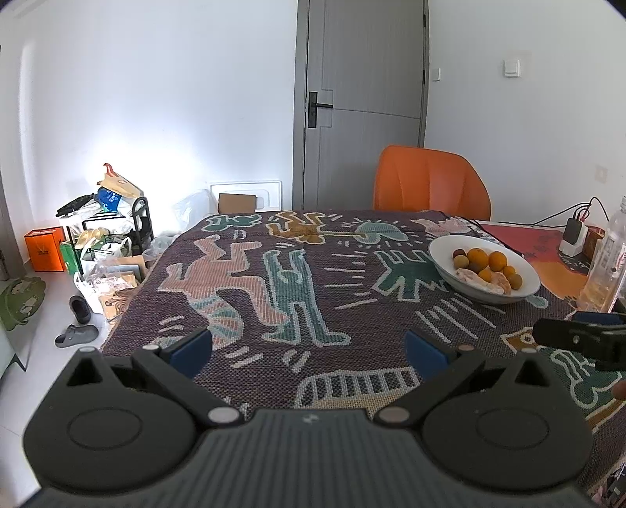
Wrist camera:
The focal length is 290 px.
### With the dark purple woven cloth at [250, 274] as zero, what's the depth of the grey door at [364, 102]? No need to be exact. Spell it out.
One hundred twenty-two centimetres

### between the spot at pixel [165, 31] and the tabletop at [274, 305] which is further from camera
The spot at pixel [165, 31]

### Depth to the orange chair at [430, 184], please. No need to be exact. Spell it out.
Ninety-seven centimetres

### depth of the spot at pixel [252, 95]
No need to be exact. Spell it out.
One hundred fifty-five centimetres

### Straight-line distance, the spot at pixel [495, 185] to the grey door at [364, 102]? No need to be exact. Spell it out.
Ninety-eight centimetres

